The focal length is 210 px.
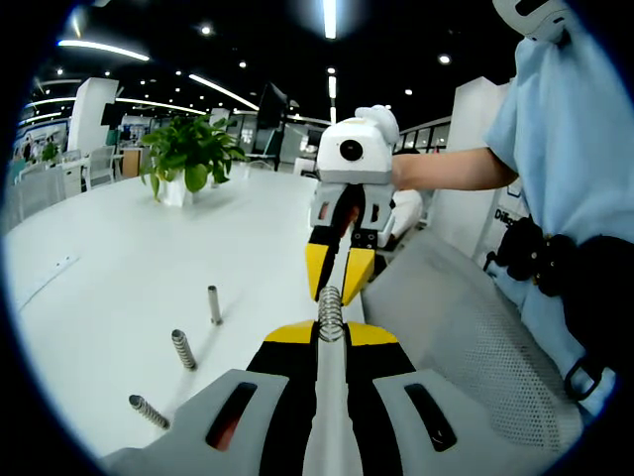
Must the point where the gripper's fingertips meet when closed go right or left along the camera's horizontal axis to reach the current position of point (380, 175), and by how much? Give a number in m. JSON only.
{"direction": "right", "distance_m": 0.051}

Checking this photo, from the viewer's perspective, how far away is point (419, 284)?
27.6 centimetres

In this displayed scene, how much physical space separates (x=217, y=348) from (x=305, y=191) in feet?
3.33

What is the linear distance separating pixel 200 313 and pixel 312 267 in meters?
0.19

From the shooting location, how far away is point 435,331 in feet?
0.72

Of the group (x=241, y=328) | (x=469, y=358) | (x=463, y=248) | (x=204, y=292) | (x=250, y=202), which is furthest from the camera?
(x=463, y=248)

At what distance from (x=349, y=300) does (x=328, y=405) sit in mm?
126

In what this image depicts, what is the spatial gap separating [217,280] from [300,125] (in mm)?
6300

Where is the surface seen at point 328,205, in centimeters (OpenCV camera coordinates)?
(0.2, -2.6, 21.0)

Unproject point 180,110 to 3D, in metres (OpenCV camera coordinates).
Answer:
(-4.520, -3.760, 4.537)

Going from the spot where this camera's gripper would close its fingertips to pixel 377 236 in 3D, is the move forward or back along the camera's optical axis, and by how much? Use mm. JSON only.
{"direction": "forward", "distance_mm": 65}

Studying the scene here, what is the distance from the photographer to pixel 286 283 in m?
0.35

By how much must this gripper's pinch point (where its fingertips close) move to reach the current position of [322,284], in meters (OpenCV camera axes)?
(-0.007, -0.016, 0.052)

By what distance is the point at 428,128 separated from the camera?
398.6cm

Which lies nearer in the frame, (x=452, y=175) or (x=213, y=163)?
(x=452, y=175)

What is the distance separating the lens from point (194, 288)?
10.72 inches

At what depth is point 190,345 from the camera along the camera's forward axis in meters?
0.18

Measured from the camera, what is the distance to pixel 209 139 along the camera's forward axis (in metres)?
0.49

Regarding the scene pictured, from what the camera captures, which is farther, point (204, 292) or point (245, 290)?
point (245, 290)

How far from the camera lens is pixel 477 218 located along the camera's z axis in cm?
152.2

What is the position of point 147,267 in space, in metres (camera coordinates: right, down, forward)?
(-0.318, 0.063, 0.267)

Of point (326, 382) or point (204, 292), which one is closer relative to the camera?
point (326, 382)

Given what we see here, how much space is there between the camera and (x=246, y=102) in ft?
16.02

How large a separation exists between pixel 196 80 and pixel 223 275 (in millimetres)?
5919

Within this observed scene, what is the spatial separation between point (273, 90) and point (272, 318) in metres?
1.92

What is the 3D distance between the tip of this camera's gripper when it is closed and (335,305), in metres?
0.02

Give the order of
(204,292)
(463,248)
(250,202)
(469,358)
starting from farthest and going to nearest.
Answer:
(463,248)
(250,202)
(204,292)
(469,358)
